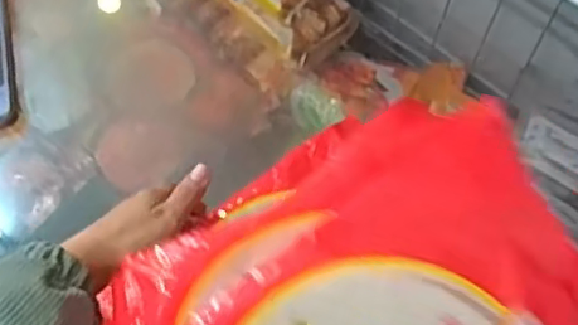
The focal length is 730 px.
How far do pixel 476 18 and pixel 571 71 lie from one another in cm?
15.7

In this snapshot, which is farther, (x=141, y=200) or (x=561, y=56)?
(x=561, y=56)

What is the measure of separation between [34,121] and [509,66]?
0.710m

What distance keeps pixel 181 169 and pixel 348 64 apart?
1.046 ft

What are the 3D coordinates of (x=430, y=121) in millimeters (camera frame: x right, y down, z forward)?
(81, -24, 421)

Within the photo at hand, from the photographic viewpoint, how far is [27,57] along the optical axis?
3.581 feet

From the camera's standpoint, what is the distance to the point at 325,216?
39.7 cm

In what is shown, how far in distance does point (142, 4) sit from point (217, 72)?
0.601ft

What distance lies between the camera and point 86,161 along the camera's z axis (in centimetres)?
105.5

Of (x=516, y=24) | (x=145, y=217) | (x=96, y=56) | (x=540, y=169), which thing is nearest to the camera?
(x=145, y=217)

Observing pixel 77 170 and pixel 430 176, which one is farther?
pixel 77 170

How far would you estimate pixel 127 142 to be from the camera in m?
1.072

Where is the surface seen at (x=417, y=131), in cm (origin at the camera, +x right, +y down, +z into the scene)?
(7.3, -1.8, 41.6)

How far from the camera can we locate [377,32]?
1.252m

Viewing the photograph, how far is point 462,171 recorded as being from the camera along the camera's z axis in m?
0.409

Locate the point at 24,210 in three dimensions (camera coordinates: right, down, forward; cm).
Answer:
(-36.8, 6.7, 100.7)

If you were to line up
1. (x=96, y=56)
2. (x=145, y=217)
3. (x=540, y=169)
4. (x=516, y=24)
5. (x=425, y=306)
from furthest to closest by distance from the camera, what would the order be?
1. (x=96, y=56)
2. (x=516, y=24)
3. (x=540, y=169)
4. (x=145, y=217)
5. (x=425, y=306)

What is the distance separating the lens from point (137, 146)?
42.15 inches

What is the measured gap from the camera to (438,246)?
402 mm

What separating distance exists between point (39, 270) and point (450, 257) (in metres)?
0.238

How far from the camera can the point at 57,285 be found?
1.447 ft

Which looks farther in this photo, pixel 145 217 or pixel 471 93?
pixel 471 93

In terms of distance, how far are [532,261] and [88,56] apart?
88.5cm
